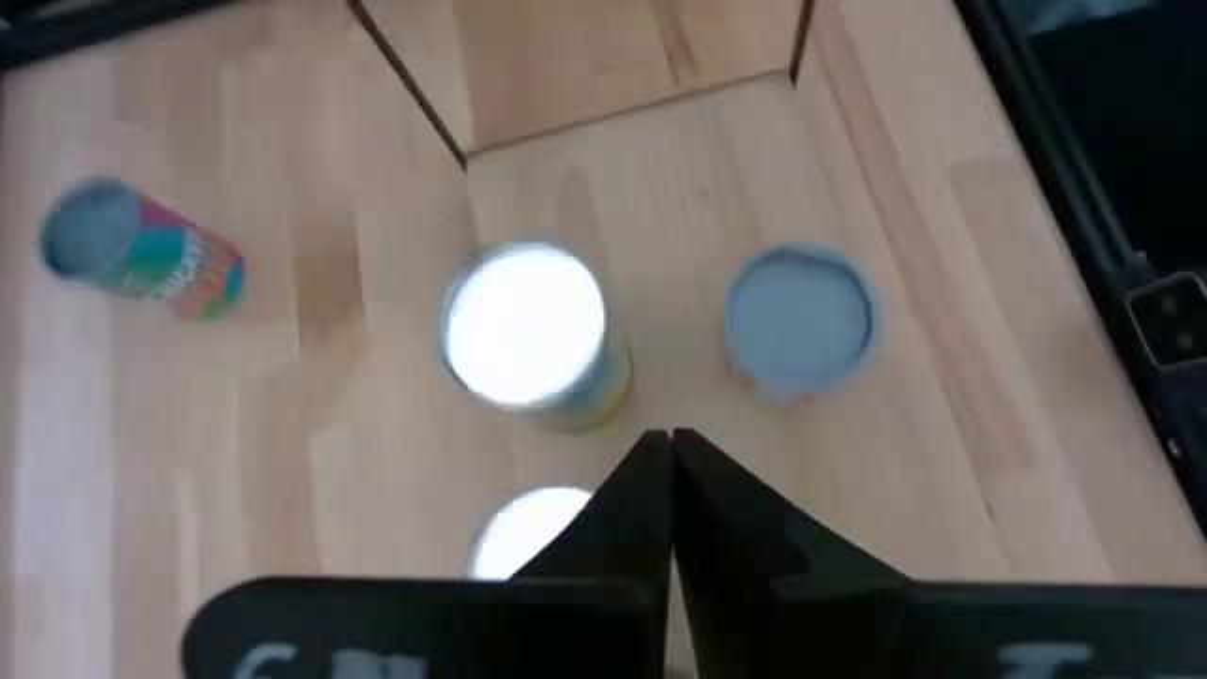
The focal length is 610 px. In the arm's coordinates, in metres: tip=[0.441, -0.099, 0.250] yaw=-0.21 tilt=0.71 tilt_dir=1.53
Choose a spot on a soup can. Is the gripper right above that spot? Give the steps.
Soup can: at (534, 347)
Spot straight below the gripper: (691, 529)
Offset right in the picture: about -0.054 m
Offset up in the picture: about 0.060 m
Picture right, in the arm's axes = (cos(yaw), sin(yaw)) = (cos(-0.21), sin(-0.21)) = (0.978, -0.208)
Picture up, in the arm's axes = (-sin(yaw), cos(yaw)) = (0.208, 0.978)
Move = offset right * picture right + offset up * picture up = -0.054 * (0.978, -0.208) + 0.060 * (0.208, 0.978) = (-0.040, 0.070) m
Target = tip + move = (0.441, -0.099) + (-0.040, 0.070) = (0.401, -0.029) m
Length of the move = sqrt((-0.040)^2 + 0.070^2) = 0.081 m
Lined up (within 0.02 m)? 0.081 >= 0.02, so no
